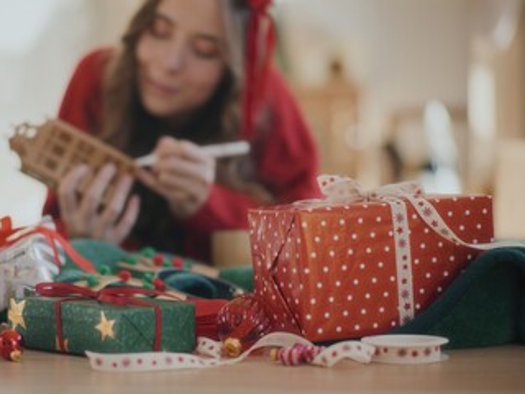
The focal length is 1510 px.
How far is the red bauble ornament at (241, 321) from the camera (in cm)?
114.0
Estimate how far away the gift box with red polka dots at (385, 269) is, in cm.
112.1
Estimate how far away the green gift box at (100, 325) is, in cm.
107.9
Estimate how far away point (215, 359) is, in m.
1.038
